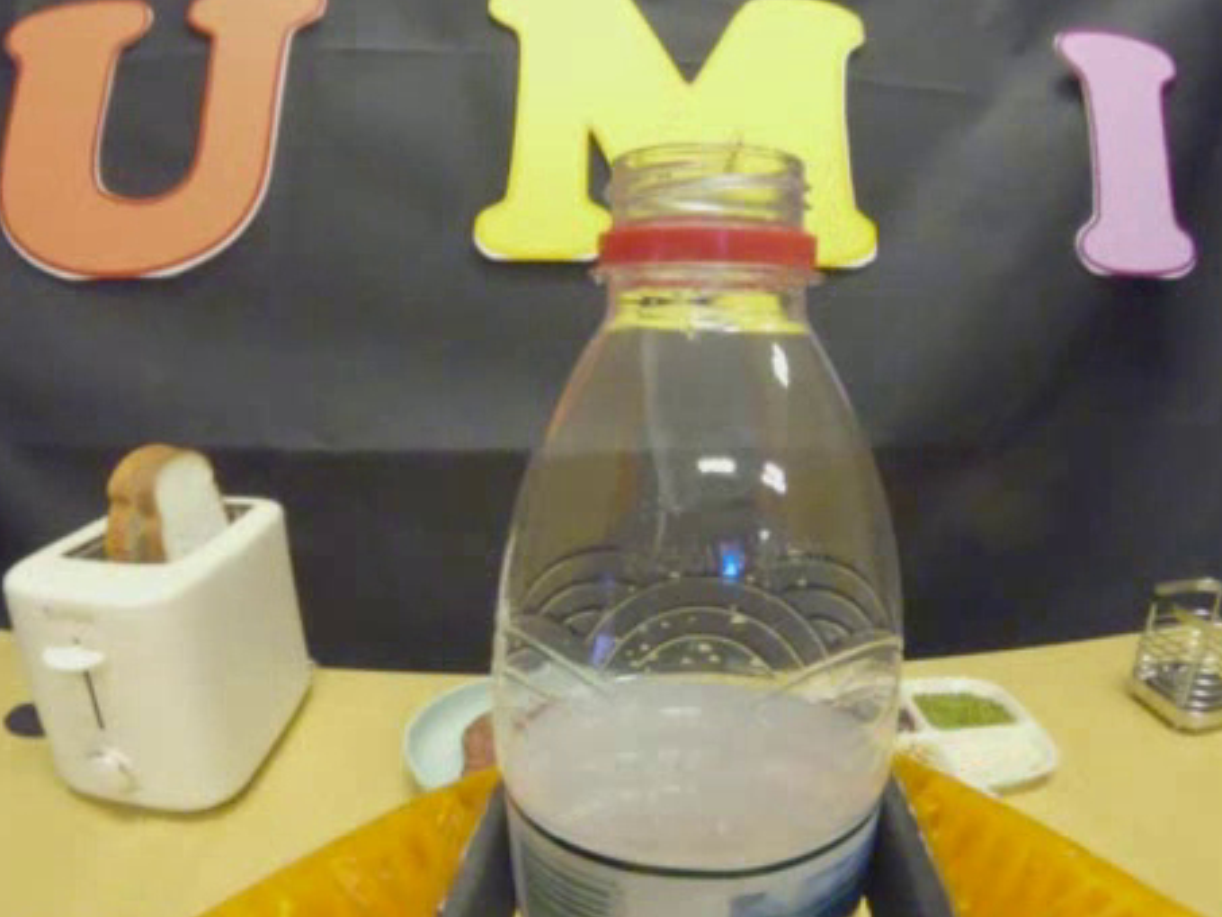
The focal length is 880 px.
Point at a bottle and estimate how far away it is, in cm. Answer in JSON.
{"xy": [700, 556], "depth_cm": 9.7}
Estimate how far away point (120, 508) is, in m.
0.432
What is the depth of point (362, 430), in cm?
65.7
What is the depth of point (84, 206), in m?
0.594
